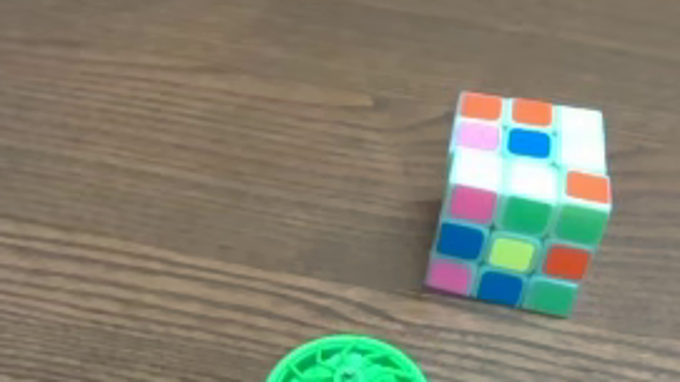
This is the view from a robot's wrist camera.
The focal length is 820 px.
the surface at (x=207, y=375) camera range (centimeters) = 28.1
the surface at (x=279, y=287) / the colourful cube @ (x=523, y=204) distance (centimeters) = 9.8
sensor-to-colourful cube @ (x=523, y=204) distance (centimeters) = 26.8
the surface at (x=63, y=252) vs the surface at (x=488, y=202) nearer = surface at (x=488, y=202)
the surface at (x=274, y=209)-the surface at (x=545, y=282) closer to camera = surface at (x=545, y=282)
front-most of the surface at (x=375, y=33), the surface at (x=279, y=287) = surface at (x=279, y=287)
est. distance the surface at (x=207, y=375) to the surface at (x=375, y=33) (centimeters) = 22.9
